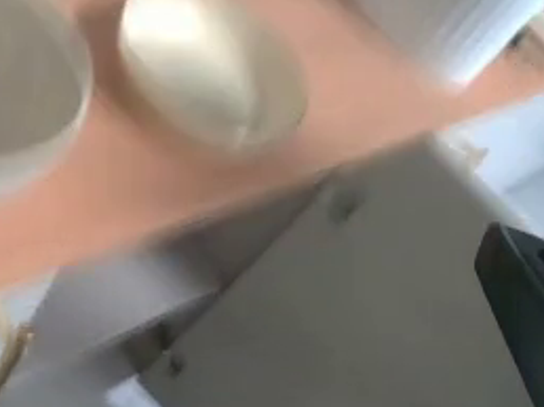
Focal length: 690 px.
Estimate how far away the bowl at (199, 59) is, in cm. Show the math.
Actual size ≈ 13.3 cm
Edge pixels: (125, 4), (293, 130)
Apparent size = √((293 - 125)² + (130 - 4)²) = 210 px
Depth = focal length · actual size / apparent size = 690 · 13.3 / 210 = 43.7 cm
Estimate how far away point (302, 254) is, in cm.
76.0
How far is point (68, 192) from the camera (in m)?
0.338
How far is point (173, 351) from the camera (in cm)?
96.9
